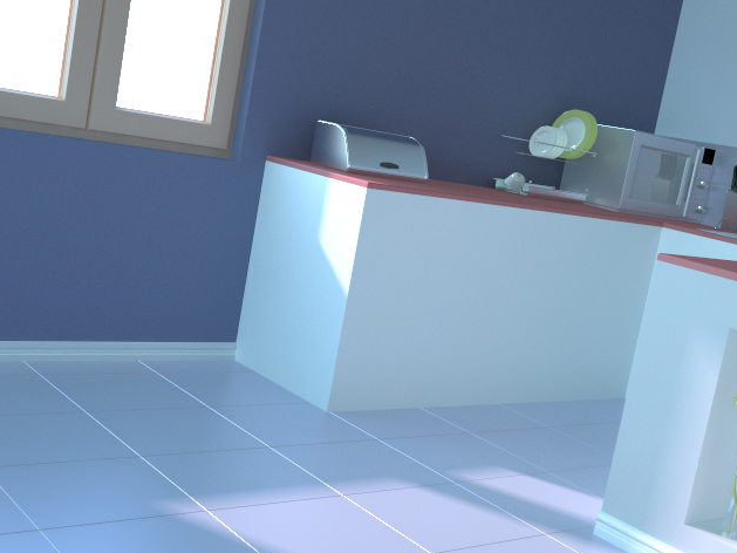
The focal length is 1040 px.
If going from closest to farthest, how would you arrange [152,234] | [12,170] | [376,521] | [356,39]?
1. [376,521]
2. [12,170]
3. [152,234]
4. [356,39]

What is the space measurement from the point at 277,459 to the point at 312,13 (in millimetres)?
1661

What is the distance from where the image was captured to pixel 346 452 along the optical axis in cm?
298

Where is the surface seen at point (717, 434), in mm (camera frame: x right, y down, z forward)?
(846, 382, 2477)

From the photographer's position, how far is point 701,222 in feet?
15.5

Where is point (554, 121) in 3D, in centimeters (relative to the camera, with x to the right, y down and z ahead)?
(82, -68, 454)

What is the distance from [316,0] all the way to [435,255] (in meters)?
1.01

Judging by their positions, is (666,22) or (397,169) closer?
(397,169)

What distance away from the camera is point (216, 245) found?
366cm

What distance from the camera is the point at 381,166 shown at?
11.9 feet

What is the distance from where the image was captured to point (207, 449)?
2815 mm

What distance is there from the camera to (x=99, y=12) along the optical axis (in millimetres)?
3276

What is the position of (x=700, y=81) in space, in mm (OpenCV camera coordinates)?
(1549, -912, 4782)

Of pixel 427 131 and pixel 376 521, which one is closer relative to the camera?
pixel 376 521

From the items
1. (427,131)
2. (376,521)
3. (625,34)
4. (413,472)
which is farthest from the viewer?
(625,34)

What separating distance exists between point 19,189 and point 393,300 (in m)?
1.21

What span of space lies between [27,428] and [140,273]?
2.88 ft

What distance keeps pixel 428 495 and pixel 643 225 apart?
1.84 meters

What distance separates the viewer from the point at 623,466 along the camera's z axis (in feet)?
8.61

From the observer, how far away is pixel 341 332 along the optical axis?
331 cm

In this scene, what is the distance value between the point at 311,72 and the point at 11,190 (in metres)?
1.13

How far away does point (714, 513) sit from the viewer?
8.37 feet

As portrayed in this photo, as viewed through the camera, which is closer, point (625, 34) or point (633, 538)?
point (633, 538)
